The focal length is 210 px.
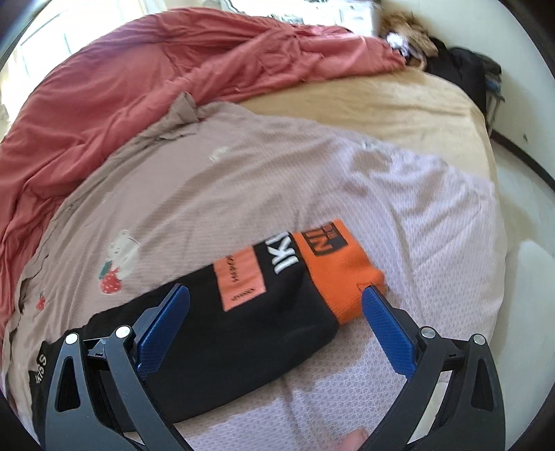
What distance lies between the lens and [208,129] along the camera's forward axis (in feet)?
1.240

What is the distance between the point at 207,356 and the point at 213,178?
21.1 cm

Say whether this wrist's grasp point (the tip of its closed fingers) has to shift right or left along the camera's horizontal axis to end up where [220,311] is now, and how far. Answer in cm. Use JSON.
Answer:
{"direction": "left", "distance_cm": 4.8}

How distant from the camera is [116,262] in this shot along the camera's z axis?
8.64 inches

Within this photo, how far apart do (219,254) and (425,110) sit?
0.470m

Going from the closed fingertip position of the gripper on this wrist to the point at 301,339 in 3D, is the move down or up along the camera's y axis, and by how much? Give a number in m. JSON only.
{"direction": "down", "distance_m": 0.040}

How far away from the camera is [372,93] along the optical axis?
0.365m

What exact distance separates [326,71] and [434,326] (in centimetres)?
57.5

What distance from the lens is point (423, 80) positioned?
16.79 inches

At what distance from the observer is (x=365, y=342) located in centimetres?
12.9

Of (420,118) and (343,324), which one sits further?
(420,118)

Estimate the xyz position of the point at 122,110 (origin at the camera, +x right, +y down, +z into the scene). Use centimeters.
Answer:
(-37.7, -28.9, 36.2)

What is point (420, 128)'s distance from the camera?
0.273 m

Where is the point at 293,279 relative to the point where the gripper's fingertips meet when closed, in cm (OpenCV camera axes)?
(1.3, 0.2, 2.9)

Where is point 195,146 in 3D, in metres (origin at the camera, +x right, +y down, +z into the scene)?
(-0.145, -0.146, 0.345)

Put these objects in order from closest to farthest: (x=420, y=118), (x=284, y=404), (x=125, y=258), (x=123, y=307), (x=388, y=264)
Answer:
(x=284, y=404)
(x=388, y=264)
(x=123, y=307)
(x=125, y=258)
(x=420, y=118)

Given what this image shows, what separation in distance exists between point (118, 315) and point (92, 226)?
0.750 ft

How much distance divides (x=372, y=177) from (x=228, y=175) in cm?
17.5

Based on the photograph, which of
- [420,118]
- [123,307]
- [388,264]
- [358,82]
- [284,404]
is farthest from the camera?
[358,82]

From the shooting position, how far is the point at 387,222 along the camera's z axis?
0.178 meters

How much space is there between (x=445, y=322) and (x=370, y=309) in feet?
0.308

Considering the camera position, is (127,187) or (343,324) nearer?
(343,324)

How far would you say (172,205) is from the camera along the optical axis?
9.81 inches

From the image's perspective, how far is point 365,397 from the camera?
0.341 feet

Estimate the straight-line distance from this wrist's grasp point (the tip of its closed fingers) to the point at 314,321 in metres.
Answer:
0.038

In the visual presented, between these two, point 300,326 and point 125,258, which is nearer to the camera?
point 300,326

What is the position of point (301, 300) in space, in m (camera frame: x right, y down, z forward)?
(0.019, 0.053, 0.148)
